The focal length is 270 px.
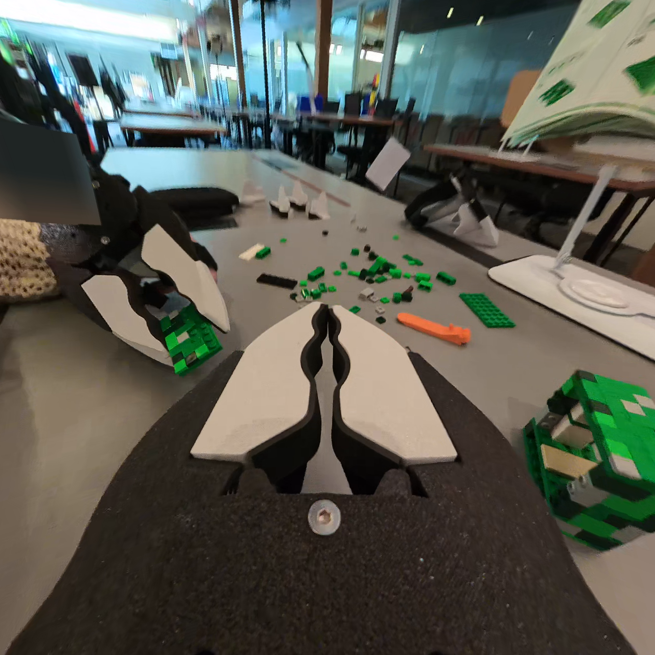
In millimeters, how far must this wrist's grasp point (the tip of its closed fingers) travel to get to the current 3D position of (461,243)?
449

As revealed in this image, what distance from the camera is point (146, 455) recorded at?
0.063 metres

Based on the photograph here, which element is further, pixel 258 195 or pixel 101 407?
pixel 258 195

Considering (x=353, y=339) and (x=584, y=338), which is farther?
(x=584, y=338)

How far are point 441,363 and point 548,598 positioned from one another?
222 mm

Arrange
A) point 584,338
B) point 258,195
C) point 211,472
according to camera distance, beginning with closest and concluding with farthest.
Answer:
point 211,472, point 584,338, point 258,195

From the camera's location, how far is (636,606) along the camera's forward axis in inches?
5.16

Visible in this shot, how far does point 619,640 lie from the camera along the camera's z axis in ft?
0.132

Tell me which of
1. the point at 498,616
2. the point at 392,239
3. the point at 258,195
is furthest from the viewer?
the point at 258,195

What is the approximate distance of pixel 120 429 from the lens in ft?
0.597

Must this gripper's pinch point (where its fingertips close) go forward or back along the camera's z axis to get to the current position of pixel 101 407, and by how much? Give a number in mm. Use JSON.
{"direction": "forward", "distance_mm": 50}

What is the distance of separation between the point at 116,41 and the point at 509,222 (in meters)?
6.484

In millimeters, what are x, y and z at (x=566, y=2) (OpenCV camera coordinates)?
(2461, -3352, 2834)

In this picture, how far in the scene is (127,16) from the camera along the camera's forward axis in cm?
429.2

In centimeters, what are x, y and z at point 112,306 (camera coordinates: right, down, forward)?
(-15.6, -1.5, 19.9)

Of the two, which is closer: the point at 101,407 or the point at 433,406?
the point at 433,406

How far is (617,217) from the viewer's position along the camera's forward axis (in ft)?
4.613

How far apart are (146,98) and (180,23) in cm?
158.8

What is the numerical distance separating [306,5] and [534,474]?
735.4cm

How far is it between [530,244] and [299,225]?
17.05 inches

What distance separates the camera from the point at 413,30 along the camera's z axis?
13.928 ft

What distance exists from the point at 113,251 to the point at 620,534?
35.0 centimetres

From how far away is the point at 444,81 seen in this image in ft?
13.371

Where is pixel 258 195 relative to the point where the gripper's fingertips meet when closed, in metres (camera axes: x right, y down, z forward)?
(-0.171, -0.316, 0.535)

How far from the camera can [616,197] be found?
2.624 m

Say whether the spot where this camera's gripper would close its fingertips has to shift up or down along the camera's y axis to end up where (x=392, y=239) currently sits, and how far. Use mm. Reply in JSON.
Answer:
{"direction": "up", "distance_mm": 144}

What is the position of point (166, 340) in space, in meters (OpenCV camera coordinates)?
(-0.117, 0.010, 0.199)
